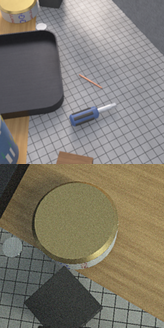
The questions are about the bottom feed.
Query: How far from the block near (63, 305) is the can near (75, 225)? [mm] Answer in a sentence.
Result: It's about 79mm.
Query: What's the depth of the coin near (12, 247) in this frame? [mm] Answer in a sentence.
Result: It's 278mm away.
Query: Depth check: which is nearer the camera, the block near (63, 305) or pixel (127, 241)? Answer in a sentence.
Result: The block near (63, 305) is closer to the camera.
